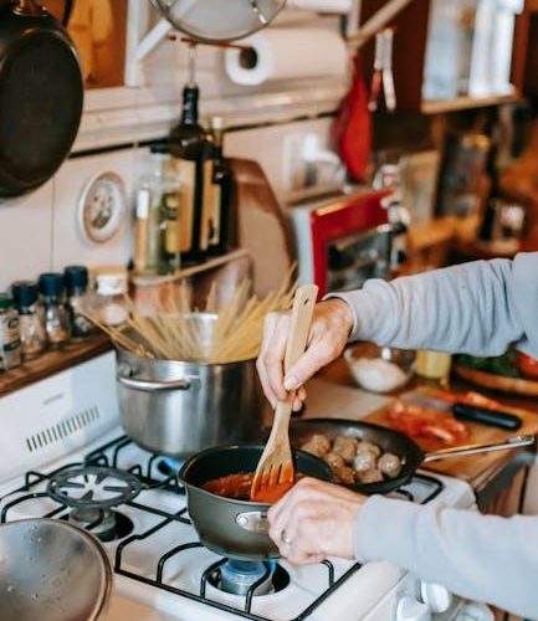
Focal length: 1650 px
[request] Tell me how far into the scene the olive oil bottle @ x=219, y=194 sits, measured from the camera. Measure in metres. Digits only.
[reply] 2.92
[request] I'm curious how long the wooden utensil @ x=278, y=436 is. Measure in metres. Digits only.
[reply] 0.30
[request] real length of the olive oil bottle @ x=219, y=194 in metres? Digits only.
[reply] 0.24
[request] In the actual world, the olive oil bottle @ x=219, y=194 is how far from the wooden utensil @ x=278, y=436 in metres? Digits only.
[reply] 0.78
